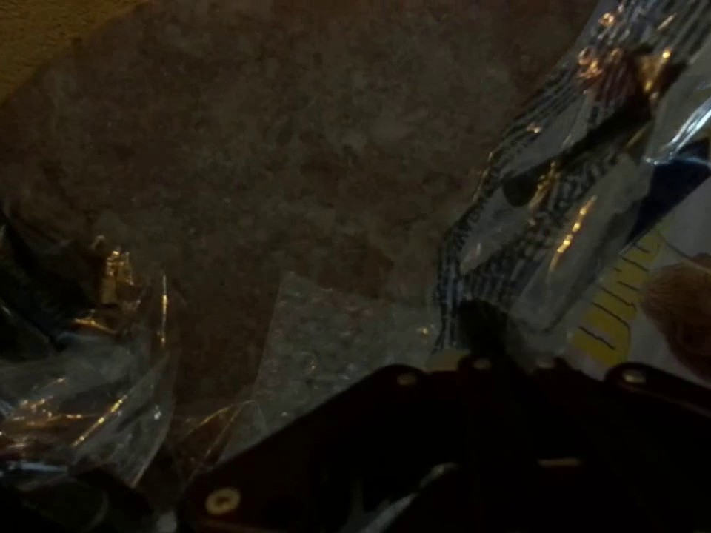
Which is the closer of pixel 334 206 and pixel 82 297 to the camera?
pixel 82 297

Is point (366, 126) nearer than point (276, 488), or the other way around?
point (276, 488)

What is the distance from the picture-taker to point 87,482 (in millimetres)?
159

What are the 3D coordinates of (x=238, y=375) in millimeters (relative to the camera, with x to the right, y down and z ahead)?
(-45, 42, 213)

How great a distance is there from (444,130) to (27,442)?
0.578ft

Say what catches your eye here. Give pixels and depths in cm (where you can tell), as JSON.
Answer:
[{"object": "dark strip", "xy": [581, 151]}, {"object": "desk", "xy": [244, 147], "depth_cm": 21.7}]

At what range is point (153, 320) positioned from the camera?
0.582 ft

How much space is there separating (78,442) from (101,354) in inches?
1.00

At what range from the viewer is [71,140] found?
0.215 m

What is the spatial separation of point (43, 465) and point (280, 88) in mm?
151

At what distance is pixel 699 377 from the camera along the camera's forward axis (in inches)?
8.56

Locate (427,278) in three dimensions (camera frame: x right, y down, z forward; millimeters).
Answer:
(29, 5, 217)

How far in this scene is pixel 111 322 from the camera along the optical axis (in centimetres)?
17.4

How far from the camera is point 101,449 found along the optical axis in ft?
0.531

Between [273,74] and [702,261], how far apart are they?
0.193m

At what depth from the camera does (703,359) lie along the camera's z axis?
21.8 centimetres

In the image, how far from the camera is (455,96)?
0.219 m
